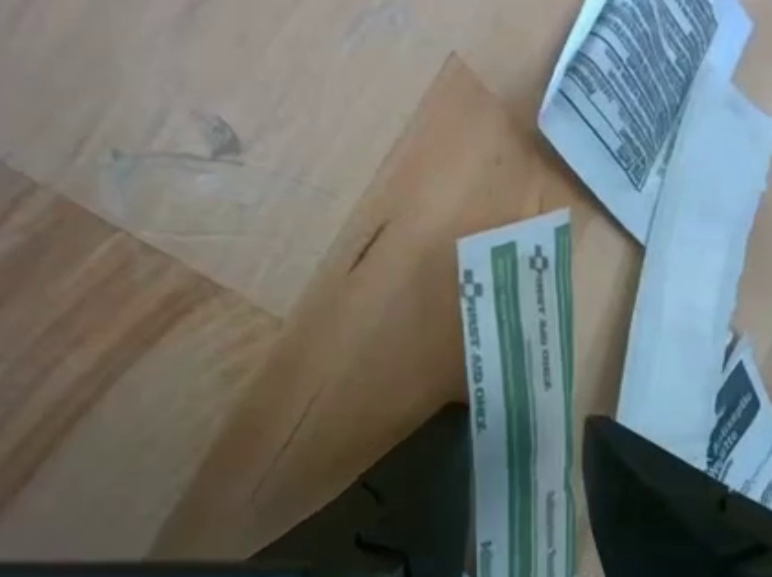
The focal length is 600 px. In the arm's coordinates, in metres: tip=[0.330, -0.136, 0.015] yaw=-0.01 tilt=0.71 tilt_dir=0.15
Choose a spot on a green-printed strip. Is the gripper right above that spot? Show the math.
Green-printed strip: at (519, 447)
Spot straight below the gripper: (513, 435)
Gap right in the image: about 0.002 m
Gap up in the image: about -0.003 m
Image right, in the arm's axes = (cos(yaw), sin(yaw)) = (cos(-0.01), sin(-0.01)) = (1.000, -0.010)
Image up, in the arm's axes = (-sin(yaw), cos(yaw)) = (0.010, 1.000)
Move = gap right * image right + gap up * image up = 0.002 * (1.000, -0.010) + (-0.003) * (0.010, 1.000) = (0.002, -0.003) m
Target = tip + move = (0.330, -0.136) + (0.002, -0.003) = (0.332, -0.139) m
Distance to move = sqrt(0.002^2 + (-0.003)^2) = 0.004 m
Lined up (within 0.02 m)? 0.004 < 0.02, so yes
